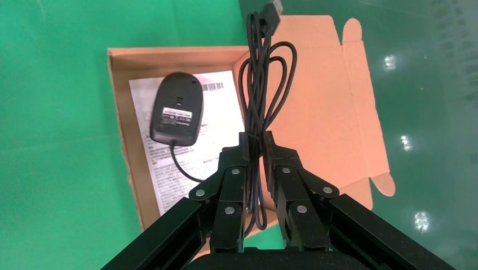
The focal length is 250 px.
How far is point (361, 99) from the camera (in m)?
0.452
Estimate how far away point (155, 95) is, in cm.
31.8
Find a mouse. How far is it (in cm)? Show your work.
Location: (176, 108)
Opposite edges: (170, 147), (185, 73)
Size in pixels = sqrt((185 - 170)^2 + (147 - 73)^2) = 76 px
Actual size ≈ 9.6 cm
Distance = focal length * actual size / size in pixels = 250 * 9.6 / 76 = 31.6 cm
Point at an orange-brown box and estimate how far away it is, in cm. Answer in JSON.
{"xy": [121, 129], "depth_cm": 28.9}
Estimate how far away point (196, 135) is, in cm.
31.2
